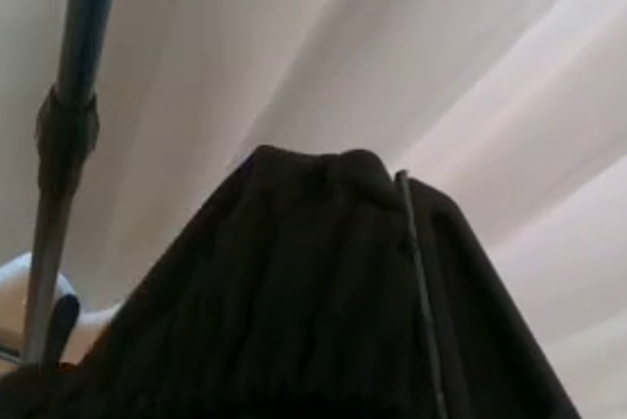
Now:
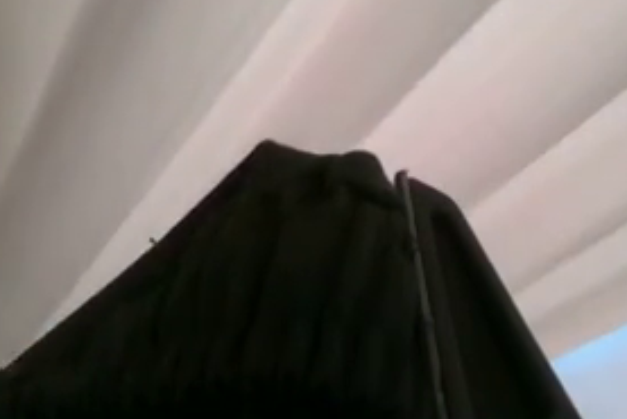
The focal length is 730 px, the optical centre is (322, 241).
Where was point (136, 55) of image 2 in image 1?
[383, 43]
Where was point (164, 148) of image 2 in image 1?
[394, 142]
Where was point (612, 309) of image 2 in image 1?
out of view
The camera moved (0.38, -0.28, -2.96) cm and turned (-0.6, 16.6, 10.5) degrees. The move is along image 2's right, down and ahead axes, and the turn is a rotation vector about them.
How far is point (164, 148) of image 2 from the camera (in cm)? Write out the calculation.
In image 1: (394, 142)
Lens distortion: small
With the camera's turn undone = (394, 142) rotated by (0.6, -16.6, -10.5) degrees = (161, 140)
Shift in y = 140 − 148 = -8 px, too small to triangulate
Depth by eye ≈ 65.6 cm
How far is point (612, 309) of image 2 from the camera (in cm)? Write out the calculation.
In image 1: out of view, so can't triangulate
Depth by eye ≈ 106.8 cm
